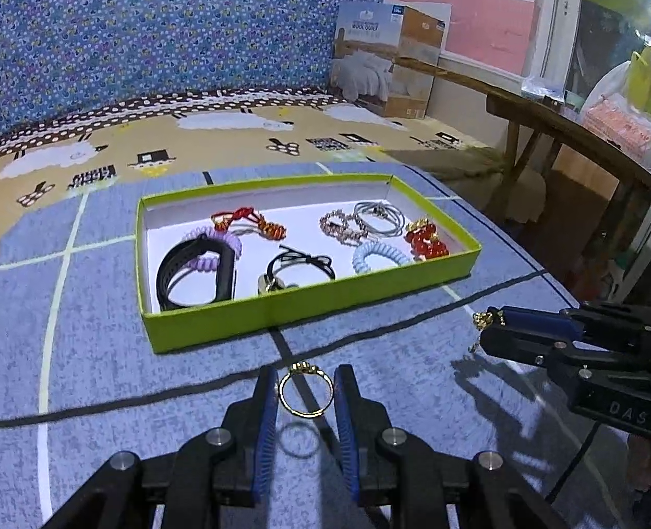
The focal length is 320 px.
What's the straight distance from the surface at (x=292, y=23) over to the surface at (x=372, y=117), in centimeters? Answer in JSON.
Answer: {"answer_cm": 58.9}
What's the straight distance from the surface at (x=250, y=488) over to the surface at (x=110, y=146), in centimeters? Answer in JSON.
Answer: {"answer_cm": 84.8}
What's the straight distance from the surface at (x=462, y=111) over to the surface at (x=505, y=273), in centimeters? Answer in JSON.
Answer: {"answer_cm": 124.5}
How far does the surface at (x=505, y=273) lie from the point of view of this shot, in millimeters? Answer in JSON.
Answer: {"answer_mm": 301}
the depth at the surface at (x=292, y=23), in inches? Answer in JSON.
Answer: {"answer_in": 44.6}
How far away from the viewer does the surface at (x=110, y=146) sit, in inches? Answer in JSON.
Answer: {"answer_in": 24.9}
